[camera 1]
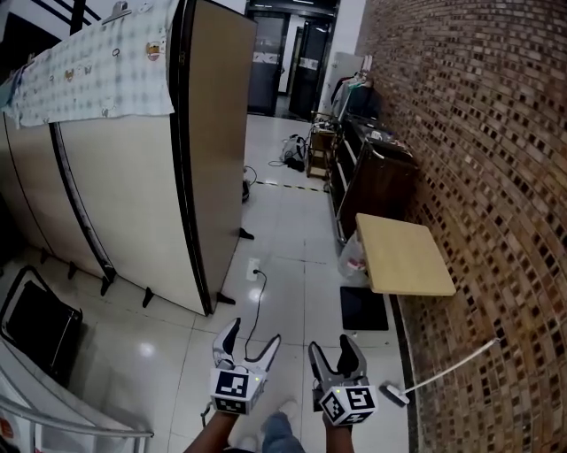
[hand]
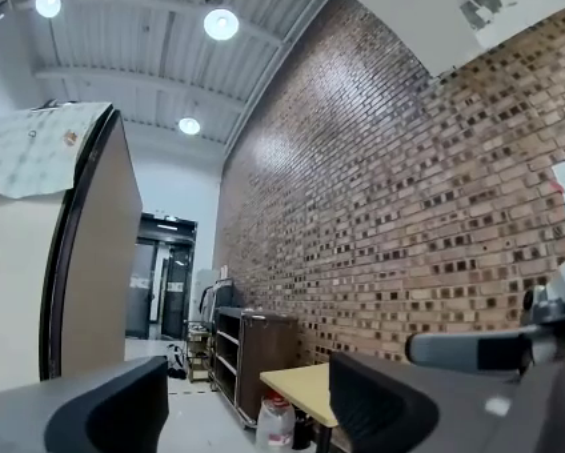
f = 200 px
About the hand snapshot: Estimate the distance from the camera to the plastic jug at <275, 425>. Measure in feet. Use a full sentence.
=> The plastic jug at <275, 425> appears at a camera distance of 3.2 feet.
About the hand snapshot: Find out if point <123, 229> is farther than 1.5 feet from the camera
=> yes
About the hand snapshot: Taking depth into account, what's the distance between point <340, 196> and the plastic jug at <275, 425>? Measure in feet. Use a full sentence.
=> Point <340, 196> and the plastic jug at <275, 425> sit about 5.9 feet from each other.
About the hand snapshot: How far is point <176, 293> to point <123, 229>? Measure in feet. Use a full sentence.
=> Going straight from point <176, 293> to point <123, 229> covers 14.2 feet.
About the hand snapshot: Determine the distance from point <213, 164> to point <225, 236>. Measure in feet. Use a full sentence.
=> A string stretched from point <213, 164> to point <225, 236> would measure 9.4 feet.
